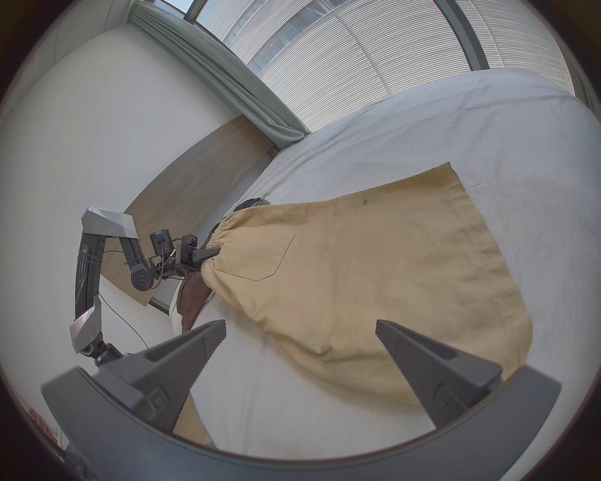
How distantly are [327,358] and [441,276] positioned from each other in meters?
0.13

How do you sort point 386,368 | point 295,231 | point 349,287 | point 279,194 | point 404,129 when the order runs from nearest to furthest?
1. point 386,368
2. point 349,287
3. point 295,231
4. point 404,129
5. point 279,194

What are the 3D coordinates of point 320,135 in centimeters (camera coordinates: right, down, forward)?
(11.8, -60.6, 83.1)

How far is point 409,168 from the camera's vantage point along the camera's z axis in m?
0.23

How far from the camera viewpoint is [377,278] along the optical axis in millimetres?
160

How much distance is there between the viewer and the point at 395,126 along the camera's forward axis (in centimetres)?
36.1

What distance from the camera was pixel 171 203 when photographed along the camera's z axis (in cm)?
76.9

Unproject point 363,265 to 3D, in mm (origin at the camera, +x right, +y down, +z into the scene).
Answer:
(75, 28, 180)

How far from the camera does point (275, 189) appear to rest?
625 millimetres

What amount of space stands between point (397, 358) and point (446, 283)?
0.10m

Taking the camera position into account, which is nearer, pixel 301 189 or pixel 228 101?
pixel 301 189

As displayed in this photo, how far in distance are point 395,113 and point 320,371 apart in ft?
2.38

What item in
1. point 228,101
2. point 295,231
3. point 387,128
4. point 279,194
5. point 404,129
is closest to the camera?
point 295,231

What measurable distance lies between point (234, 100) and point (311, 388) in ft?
5.07

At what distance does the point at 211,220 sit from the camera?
93.7cm

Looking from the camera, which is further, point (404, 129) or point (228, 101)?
point (228, 101)

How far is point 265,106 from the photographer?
98.1cm

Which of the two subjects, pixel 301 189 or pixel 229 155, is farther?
pixel 229 155

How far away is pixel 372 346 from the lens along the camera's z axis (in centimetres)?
11.8

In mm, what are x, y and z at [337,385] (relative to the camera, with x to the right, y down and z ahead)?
(36, 135, 120)

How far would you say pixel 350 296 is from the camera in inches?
6.55

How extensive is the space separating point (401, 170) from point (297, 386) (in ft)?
1.15

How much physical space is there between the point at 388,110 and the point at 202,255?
0.81 m
